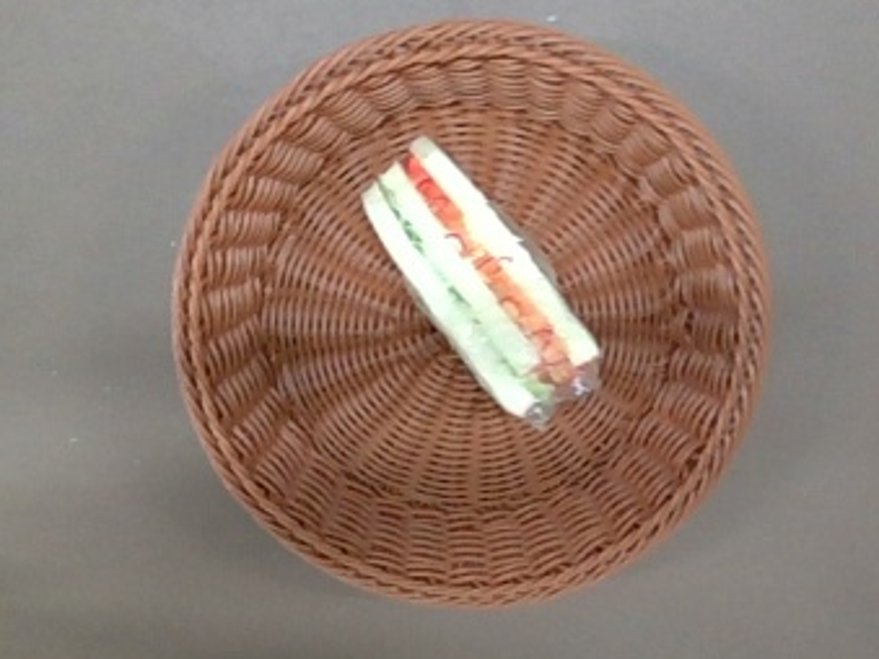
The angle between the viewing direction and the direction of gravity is 11°.
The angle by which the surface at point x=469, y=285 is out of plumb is 48°.
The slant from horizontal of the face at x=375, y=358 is 4°.
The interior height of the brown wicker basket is 4.7 cm.
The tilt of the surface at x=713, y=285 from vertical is 28°.
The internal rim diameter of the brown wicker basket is 27.5 cm.
